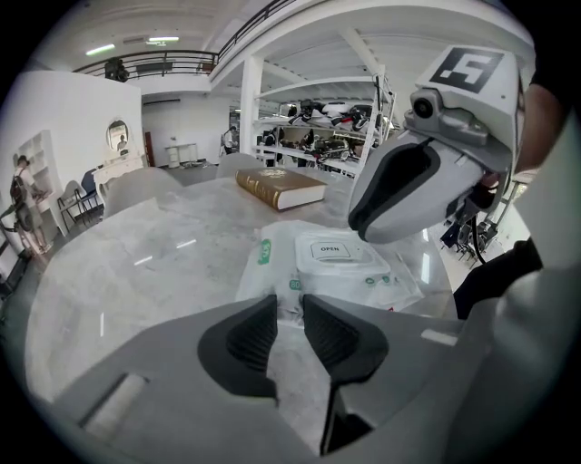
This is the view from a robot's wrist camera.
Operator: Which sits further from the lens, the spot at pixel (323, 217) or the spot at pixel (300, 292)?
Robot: spot at pixel (323, 217)
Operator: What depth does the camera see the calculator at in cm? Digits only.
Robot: calculator not visible
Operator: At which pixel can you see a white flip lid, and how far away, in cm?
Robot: (335, 255), 14.2cm
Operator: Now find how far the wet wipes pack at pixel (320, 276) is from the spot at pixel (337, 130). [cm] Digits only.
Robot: 168.6
